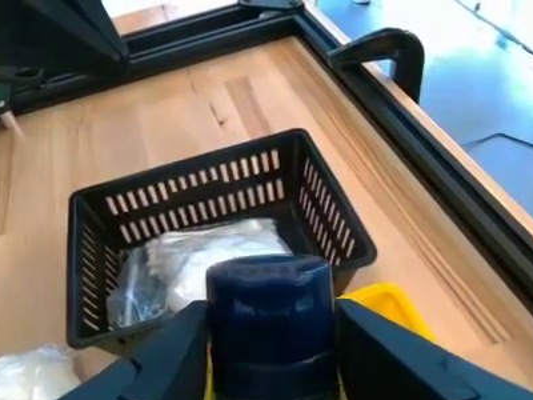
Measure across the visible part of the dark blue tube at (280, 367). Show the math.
Actual size ≈ 2.6 cm
Endpoints: (212, 369), (336, 366)
Apparent size = √((336 − 212)² + (369 − 366)²) = 124 px
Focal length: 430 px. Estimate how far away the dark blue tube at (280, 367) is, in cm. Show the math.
Depth = focal length × actual size ÷ apparent size = 430 × 2.6 ÷ 124 = 9.0 cm
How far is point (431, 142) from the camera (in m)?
0.301
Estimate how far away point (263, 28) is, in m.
0.456
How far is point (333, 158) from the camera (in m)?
0.334
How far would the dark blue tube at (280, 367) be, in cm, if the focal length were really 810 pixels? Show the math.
Depth = focal length × actual size ÷ apparent size = 810 × 2.6 ÷ 124 = 17.0 cm
